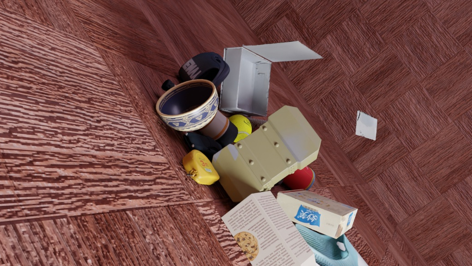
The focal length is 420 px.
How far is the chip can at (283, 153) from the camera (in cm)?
109.4
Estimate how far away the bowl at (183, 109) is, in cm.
77.2
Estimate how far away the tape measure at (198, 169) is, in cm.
71.6
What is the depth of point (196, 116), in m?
0.828
